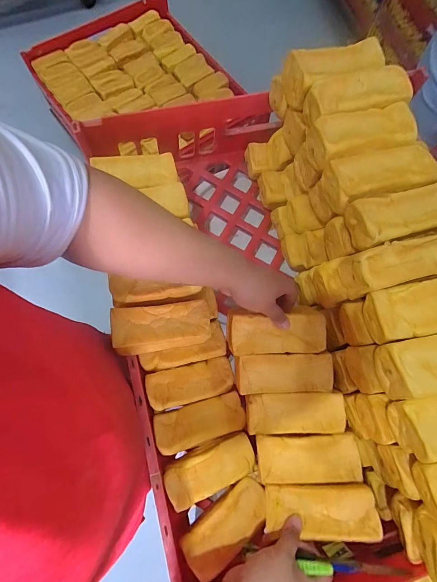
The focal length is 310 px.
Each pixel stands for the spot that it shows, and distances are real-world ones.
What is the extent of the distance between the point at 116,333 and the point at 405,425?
14.60 inches

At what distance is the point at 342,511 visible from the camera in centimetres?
38.6

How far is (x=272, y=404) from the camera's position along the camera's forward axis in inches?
17.16

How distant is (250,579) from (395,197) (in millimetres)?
463

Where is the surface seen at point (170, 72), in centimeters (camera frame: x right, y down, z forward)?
(-18.8, -86.1, 120.8)

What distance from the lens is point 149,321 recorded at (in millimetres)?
440

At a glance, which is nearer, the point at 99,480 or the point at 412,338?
the point at 99,480

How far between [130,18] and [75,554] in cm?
167.5

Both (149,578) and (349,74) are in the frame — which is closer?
(349,74)

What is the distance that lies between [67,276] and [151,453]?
14.03 inches

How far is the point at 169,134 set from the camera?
57.3cm

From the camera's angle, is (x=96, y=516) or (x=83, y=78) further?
(x=83, y=78)

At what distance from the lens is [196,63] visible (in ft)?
3.997

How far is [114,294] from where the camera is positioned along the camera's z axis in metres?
0.440

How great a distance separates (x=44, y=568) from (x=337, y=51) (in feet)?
2.036

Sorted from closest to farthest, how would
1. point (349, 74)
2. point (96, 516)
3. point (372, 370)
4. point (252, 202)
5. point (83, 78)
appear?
point (96, 516) → point (372, 370) → point (349, 74) → point (252, 202) → point (83, 78)

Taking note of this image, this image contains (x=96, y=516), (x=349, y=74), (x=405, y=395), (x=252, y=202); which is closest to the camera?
(x=96, y=516)

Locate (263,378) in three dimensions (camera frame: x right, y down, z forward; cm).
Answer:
(6.5, 12.5, 43.6)

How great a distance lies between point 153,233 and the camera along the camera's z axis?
1.126ft

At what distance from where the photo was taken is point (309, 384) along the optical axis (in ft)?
1.441

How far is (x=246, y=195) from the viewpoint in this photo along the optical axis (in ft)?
2.080

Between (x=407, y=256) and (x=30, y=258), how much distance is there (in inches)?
16.13

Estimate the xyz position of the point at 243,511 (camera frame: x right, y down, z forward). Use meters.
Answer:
(0.035, 0.310, 0.429)
